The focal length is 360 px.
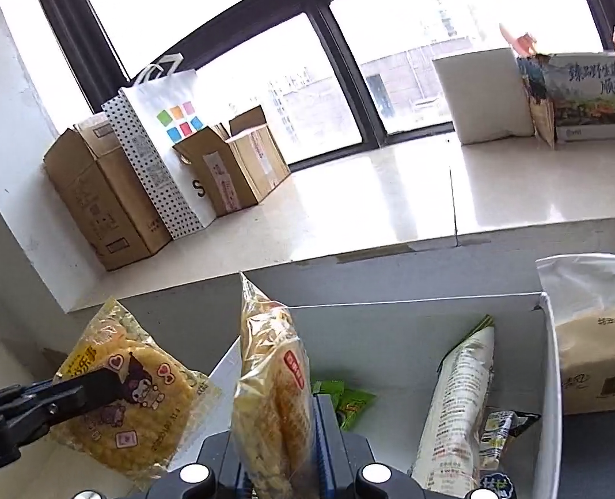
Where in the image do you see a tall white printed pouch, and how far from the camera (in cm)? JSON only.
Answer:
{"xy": [455, 405], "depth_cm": 20.9}

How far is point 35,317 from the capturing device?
0.886 metres

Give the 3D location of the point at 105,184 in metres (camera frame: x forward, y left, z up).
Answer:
(0.731, 0.467, 0.173)

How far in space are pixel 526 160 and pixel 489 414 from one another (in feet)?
1.328

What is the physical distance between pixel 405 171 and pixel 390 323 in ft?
1.215

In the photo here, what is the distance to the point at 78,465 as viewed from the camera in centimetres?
76.0

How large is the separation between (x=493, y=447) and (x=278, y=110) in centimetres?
93.3

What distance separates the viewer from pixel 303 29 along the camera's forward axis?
0.794 meters

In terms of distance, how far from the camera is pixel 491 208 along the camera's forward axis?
37.1 centimetres

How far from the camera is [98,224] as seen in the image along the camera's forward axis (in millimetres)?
811

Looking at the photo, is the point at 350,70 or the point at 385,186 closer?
the point at 385,186

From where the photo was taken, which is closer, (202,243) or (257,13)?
(202,243)

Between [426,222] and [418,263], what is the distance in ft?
0.179

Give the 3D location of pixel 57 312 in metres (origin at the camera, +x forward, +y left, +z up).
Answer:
(0.787, 0.685, -0.143)

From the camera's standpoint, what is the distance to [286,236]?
1.747ft

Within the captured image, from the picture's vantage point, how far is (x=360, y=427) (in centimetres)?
32.2

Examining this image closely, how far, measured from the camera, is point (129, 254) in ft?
2.726

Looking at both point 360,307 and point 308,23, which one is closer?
point 360,307

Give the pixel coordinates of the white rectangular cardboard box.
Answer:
(549, 413)
